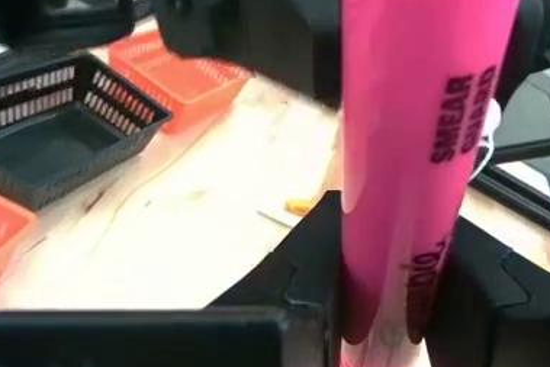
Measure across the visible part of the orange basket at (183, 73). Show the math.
Actual size ≈ 12.6 cm
Opposite edges: (150, 31), (217, 116)
Size in the image = sqrt((217 - 150)^2 + (116 - 31)^2) = 108 px
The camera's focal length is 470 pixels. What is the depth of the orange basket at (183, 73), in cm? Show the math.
Distance = focal length * actual size / size in the image = 470 * 12.6 / 108 = 54.8 cm
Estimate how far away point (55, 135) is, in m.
0.430
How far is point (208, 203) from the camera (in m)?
0.456
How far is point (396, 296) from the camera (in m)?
0.075
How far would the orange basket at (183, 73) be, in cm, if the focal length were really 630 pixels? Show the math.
Distance = focal length * actual size / size in the image = 630 * 12.6 / 108 = 73.5 cm
